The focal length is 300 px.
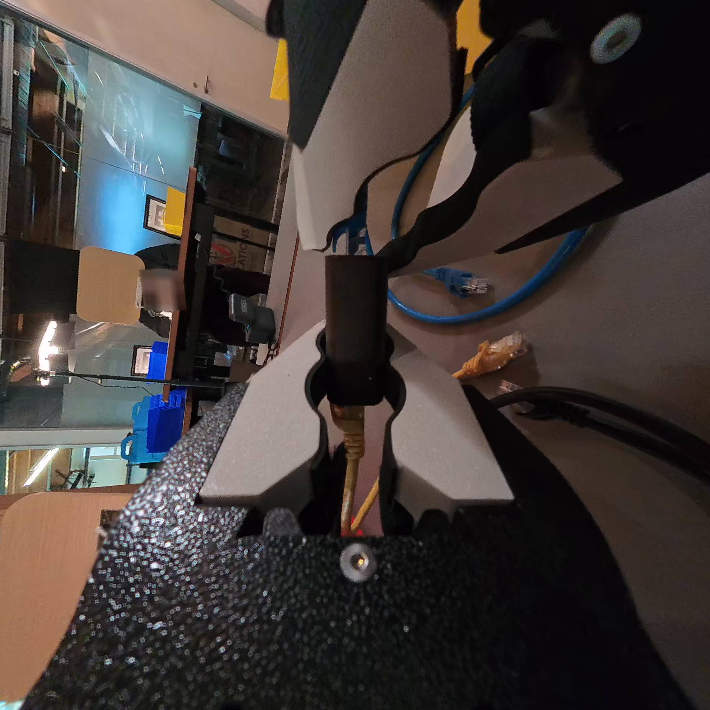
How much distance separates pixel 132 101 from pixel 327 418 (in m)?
4.280

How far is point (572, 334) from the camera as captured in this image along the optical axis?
0.463 feet

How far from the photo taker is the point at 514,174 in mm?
77

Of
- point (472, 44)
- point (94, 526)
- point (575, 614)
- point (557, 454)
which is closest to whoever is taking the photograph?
point (575, 614)

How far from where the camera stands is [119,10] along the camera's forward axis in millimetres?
2759

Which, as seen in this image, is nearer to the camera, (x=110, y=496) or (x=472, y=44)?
(x=472, y=44)

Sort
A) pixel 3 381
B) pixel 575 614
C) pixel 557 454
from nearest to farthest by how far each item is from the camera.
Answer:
pixel 575 614 → pixel 557 454 → pixel 3 381

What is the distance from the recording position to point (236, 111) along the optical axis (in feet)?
10.812

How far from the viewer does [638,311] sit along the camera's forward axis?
0.122 meters

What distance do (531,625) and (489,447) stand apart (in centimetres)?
3.6

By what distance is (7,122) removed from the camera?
8.613ft

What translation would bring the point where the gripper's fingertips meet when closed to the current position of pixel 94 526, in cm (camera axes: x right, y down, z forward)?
(-44.1, 30.6, 35.3)

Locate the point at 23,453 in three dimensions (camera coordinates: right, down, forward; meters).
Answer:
(-3.623, 1.082, 3.259)

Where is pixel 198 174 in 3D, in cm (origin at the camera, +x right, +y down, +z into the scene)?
(-175.1, -201.1, 332.3)

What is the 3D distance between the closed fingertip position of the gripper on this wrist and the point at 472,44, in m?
0.215

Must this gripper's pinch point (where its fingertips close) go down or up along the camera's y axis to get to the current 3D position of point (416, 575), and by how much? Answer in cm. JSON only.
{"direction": "down", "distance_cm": 5.1}

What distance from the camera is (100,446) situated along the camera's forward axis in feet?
11.095

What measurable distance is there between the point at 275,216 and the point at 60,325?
2.753 metres

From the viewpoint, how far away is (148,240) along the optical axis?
10.630ft

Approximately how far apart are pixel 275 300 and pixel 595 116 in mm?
613

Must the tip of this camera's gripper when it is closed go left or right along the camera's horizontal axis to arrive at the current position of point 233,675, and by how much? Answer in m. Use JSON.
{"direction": "left", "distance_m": 0.016}

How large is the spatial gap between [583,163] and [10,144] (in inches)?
176.14

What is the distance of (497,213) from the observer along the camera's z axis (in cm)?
9.0

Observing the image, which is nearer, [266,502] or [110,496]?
[266,502]

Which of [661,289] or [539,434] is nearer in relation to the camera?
[661,289]

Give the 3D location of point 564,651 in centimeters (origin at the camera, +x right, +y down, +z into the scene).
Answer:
(2.9, 4.1, 4.1)

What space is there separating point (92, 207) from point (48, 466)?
9.576ft
